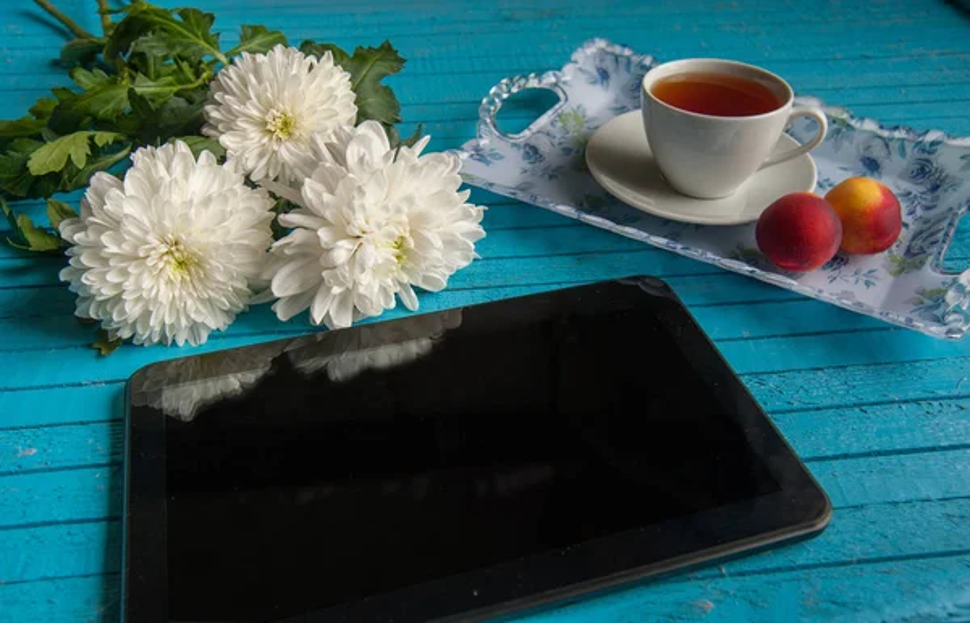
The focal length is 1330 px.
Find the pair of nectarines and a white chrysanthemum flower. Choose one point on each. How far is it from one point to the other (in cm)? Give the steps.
Pair of nectarines: pixel (830, 224), depth ≈ 76.7 cm
White chrysanthemum flower: pixel (371, 228), depth ≈ 69.9 cm
Offset in the image plane ≈ 25.9 cm
Depth offset = 76.7 − 69.9 = 6.8 cm
Distance = √(offset in the image plane² + depth offset²) = √(25.9² + 6.8²) = 26.8 cm
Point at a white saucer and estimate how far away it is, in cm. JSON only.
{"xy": [660, 199], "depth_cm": 82.8}
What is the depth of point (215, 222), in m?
0.71
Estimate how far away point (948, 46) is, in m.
1.06
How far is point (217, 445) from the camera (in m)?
0.67
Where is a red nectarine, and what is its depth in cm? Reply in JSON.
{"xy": [799, 232], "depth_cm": 76.1}
